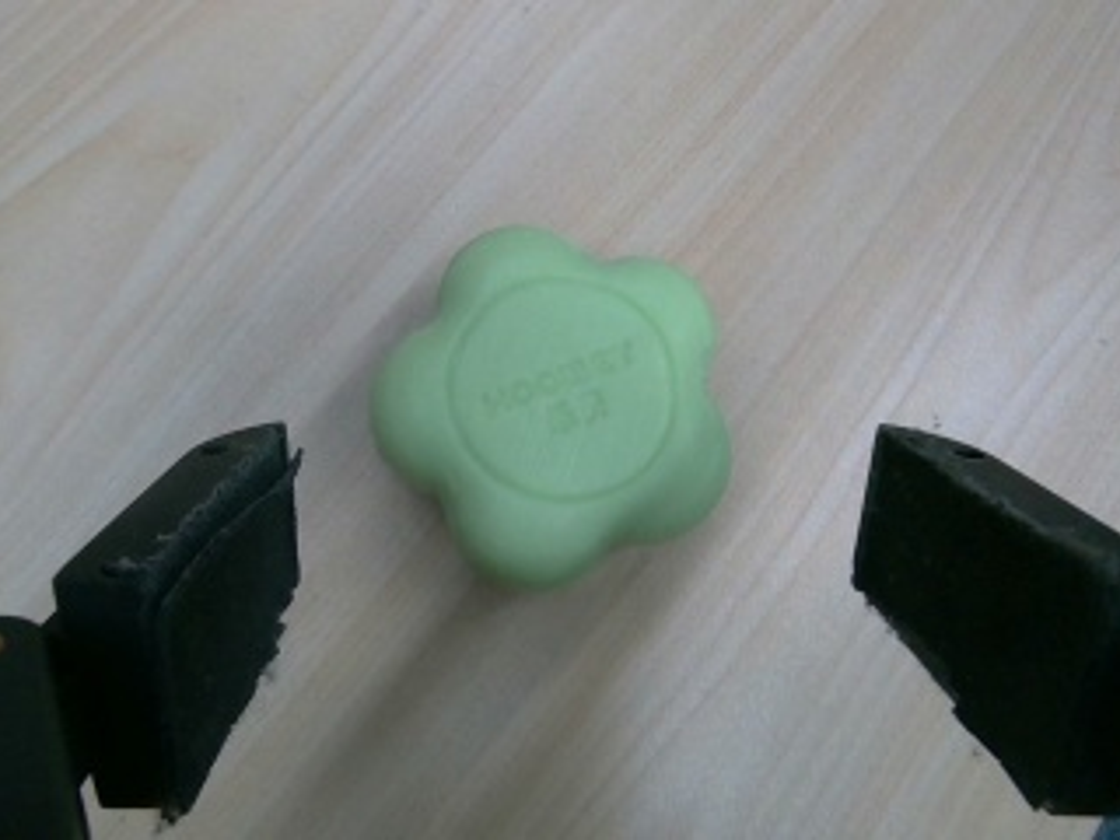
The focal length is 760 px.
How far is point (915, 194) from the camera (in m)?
0.18
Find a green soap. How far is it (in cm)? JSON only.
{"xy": [544, 411], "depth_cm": 12.7}
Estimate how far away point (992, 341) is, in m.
0.17
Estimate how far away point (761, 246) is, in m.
0.17
